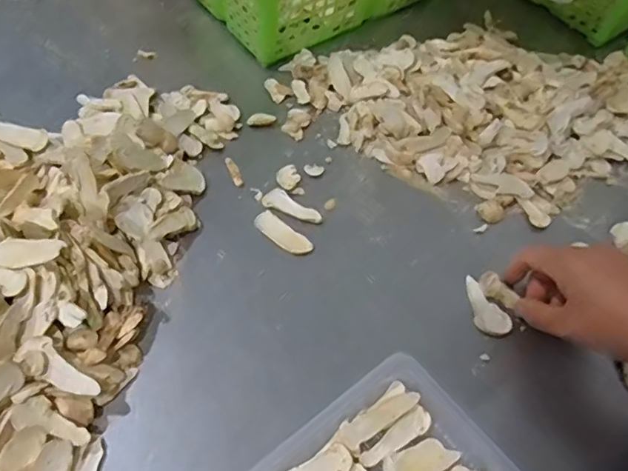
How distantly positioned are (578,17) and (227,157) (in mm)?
482

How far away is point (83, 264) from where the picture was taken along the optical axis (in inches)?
16.17

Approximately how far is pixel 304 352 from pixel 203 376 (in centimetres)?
8.4

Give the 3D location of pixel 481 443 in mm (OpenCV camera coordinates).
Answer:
(118, 146, 384)

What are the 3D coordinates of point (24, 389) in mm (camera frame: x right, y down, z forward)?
(-201, 107, 360)

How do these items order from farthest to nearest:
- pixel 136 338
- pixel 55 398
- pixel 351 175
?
pixel 351 175 → pixel 136 338 → pixel 55 398

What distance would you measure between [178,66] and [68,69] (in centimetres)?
12.5

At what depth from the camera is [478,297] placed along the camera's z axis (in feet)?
1.542

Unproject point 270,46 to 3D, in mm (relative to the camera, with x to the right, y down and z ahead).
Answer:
(-49, -214, 603)

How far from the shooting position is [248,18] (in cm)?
59.2

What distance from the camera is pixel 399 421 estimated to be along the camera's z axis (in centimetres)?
39.9

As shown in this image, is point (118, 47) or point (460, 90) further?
point (118, 47)

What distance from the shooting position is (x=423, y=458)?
0.384m

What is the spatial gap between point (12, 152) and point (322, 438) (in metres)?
0.385

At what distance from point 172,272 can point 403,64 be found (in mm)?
355

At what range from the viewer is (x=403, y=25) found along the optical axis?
2.335 ft

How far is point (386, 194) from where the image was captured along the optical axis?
0.523 meters

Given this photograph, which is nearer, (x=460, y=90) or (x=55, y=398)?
(x=55, y=398)

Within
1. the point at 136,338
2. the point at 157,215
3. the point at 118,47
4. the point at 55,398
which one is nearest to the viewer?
the point at 55,398

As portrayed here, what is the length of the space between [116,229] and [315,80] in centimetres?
28.8

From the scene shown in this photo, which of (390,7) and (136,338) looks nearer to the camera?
(136,338)

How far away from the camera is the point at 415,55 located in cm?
62.4

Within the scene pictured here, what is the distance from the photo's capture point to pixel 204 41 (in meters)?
0.651
